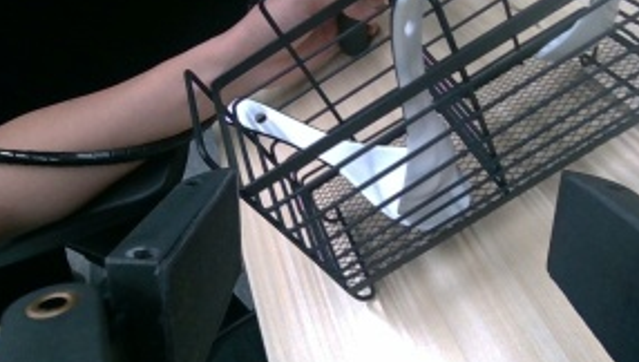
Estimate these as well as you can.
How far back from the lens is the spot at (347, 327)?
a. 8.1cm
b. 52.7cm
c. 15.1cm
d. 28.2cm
d
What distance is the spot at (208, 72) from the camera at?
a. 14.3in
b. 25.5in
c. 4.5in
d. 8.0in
a
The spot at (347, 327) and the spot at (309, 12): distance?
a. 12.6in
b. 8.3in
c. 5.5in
b
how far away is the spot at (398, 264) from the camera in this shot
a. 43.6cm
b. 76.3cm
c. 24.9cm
c
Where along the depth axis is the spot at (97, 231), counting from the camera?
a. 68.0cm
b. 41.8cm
b
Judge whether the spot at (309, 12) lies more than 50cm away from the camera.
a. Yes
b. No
b
